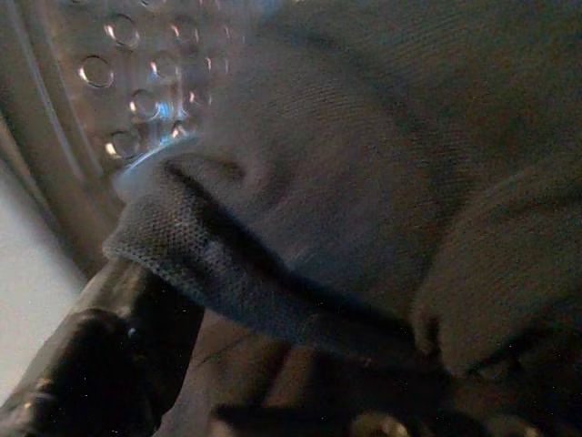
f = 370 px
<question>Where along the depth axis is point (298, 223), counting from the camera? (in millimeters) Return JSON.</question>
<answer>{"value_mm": 65}</answer>
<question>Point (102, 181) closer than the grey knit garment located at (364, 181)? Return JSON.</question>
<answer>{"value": false}</answer>
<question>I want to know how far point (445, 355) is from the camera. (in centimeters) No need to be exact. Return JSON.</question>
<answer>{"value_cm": 7}</answer>
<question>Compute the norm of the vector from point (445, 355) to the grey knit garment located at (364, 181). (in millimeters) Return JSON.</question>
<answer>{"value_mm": 36}</answer>
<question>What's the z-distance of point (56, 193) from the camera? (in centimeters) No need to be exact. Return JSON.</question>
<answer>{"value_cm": 21}</answer>
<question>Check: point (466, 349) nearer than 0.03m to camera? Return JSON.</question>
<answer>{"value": false}</answer>
